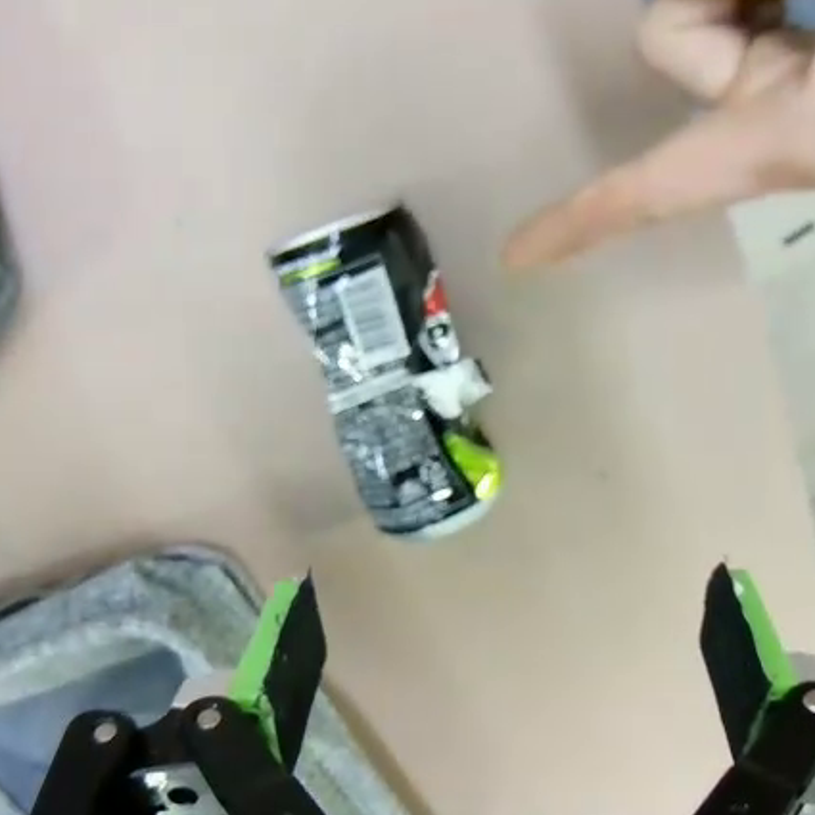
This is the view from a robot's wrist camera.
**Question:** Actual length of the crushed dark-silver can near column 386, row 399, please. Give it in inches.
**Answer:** About 4.2 inches.

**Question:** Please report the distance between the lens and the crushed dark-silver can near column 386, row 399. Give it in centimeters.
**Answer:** About 22.6 centimeters.

